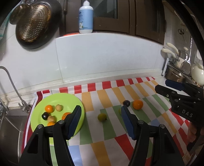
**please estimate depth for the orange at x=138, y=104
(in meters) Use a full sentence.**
From the lens, the orange at x=138, y=104 is about 0.248m away.

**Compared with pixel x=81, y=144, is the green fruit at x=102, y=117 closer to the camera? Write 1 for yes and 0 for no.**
0

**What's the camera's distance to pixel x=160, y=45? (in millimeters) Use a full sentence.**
The distance from the camera to pixel x=160, y=45 is 361mm.

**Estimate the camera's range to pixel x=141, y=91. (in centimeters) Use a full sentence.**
Pixel x=141, y=91 is at a depth of 35.1cm.

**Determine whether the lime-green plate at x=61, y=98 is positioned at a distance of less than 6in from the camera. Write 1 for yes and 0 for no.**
0

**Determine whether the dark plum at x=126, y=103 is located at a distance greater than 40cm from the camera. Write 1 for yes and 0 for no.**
0

